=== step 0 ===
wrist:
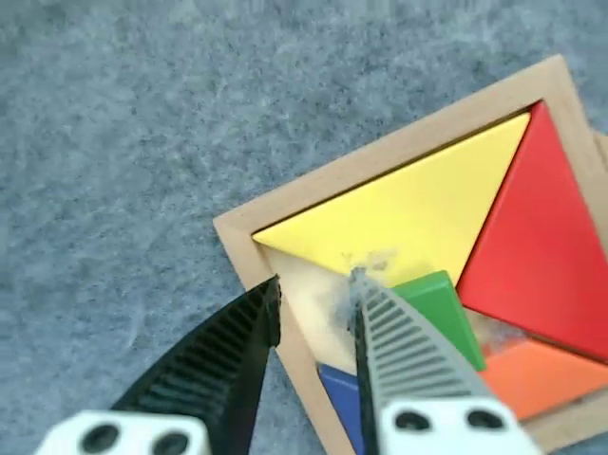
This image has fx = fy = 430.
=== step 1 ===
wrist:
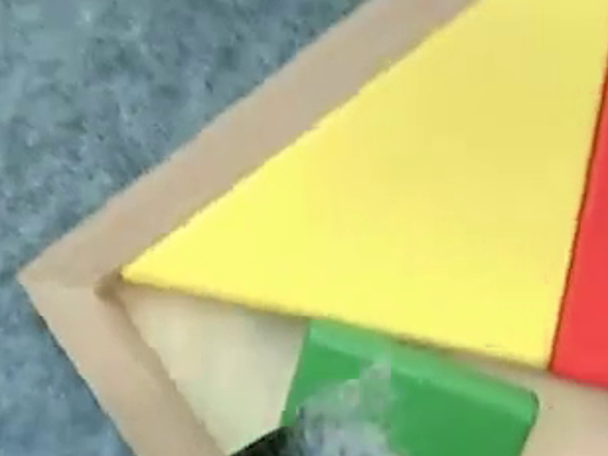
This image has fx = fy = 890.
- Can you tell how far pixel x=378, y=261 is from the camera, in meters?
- Pixel x=378, y=261 sits 0.134 m from the camera.
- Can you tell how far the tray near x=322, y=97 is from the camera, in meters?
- By my estimate, the tray near x=322, y=97 is 0.137 m from the camera.
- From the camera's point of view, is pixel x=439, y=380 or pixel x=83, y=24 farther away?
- Out of pixel x=83, y=24 and pixel x=439, y=380, the one further from the camera is pixel x=83, y=24.
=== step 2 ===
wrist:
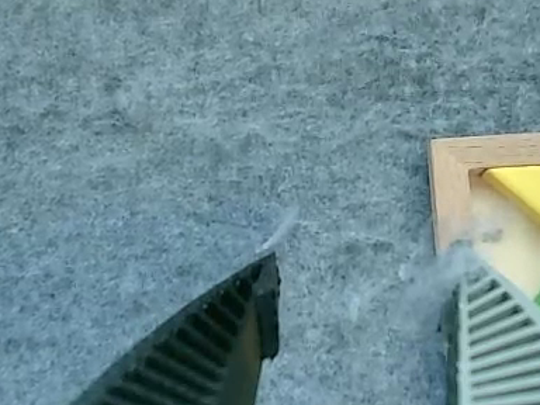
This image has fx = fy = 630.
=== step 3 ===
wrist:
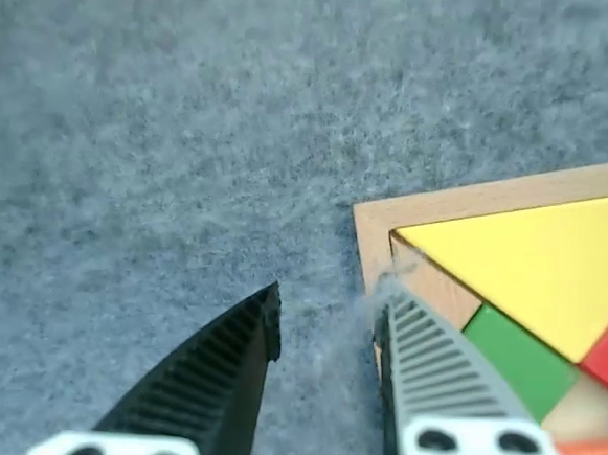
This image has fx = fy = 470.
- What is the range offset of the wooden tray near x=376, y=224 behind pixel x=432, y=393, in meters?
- In this image, the wooden tray near x=376, y=224 is behind pixel x=432, y=393 by roughly 0.062 m.
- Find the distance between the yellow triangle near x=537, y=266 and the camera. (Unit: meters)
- From the lens, the yellow triangle near x=537, y=266 is about 0.142 m away.
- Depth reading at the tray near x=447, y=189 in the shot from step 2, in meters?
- The estimated depth of the tray near x=447, y=189 in the shot from step 2 from the camera is 0.174 m.
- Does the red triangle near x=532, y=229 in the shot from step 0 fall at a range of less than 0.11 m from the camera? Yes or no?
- No.
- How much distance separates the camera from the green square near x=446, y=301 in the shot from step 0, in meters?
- The camera is separated from the green square near x=446, y=301 in the shot from step 0 by 0.126 m.
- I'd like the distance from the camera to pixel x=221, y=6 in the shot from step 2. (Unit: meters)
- From where the picture was taken, pixel x=221, y=6 in the shot from step 2 is about 0.198 m away.
